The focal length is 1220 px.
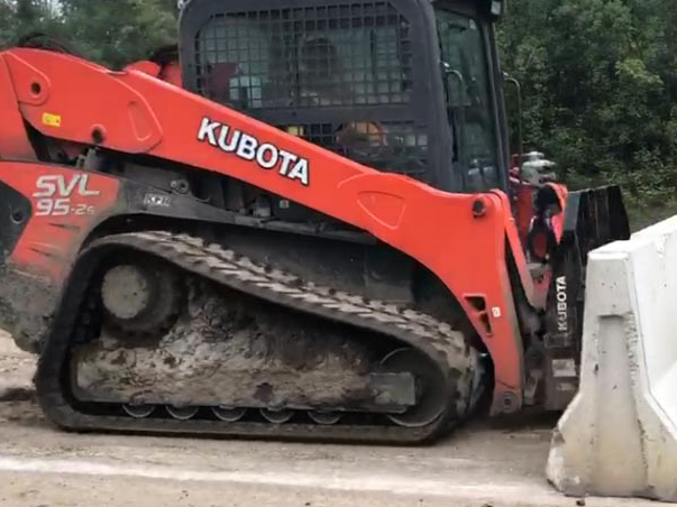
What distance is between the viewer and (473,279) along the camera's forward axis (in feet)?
20.0

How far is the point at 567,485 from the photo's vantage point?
495cm

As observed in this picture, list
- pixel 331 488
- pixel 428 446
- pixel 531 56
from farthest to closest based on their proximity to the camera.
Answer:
pixel 531 56 → pixel 428 446 → pixel 331 488

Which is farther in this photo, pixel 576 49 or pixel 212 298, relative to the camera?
pixel 576 49

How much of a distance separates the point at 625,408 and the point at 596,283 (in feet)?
1.73

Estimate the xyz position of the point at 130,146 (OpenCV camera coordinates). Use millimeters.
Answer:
(-1130, -583, 6634)

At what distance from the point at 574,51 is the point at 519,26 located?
2.57 feet

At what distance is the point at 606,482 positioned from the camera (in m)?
4.90

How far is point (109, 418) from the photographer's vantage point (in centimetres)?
660

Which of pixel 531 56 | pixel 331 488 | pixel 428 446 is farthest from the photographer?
pixel 531 56

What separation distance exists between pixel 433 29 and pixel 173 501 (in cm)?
288

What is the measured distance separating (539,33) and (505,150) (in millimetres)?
8297

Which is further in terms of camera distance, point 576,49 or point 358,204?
point 576,49

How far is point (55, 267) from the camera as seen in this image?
265 inches

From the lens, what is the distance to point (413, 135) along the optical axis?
6446mm

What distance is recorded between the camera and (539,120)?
15.1 metres

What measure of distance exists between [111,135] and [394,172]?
5.14 feet

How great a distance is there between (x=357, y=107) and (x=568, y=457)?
2.41 meters

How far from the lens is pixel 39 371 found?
6630mm

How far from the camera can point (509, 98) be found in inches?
612

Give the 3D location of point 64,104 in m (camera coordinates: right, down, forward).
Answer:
(-1.52, -0.82, 6.76)

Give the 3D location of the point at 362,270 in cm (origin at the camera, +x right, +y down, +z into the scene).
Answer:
(13, 9, 653)
